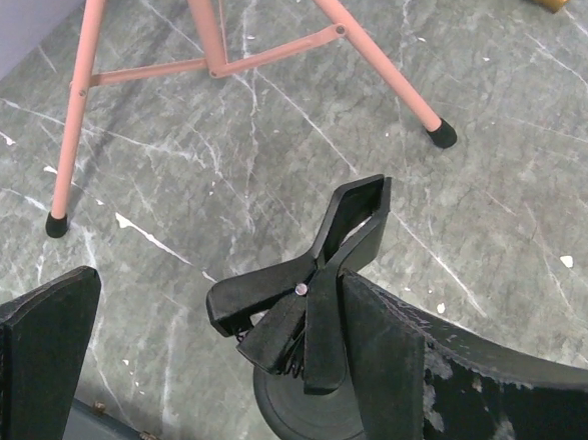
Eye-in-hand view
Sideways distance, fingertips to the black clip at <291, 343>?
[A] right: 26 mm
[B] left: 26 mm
[A]

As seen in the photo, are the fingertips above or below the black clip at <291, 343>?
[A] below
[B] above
[B]

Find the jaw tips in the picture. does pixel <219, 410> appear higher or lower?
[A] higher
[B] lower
[B]

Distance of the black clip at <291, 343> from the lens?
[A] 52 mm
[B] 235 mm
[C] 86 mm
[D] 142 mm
[D]

